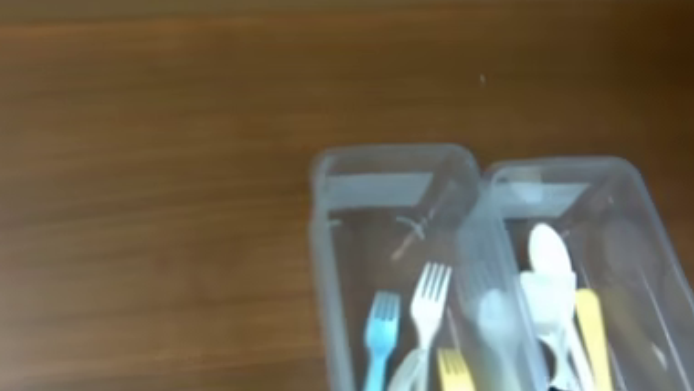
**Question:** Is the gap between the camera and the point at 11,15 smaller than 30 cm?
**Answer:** nope

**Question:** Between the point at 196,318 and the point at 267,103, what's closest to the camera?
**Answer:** point at 196,318

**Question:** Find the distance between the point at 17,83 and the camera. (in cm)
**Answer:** 57.1

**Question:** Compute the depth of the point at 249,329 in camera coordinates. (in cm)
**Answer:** 49.5

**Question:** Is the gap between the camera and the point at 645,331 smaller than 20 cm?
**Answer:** nope

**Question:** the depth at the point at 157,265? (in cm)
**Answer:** 50.5

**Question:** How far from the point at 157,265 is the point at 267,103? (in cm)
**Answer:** 20.8

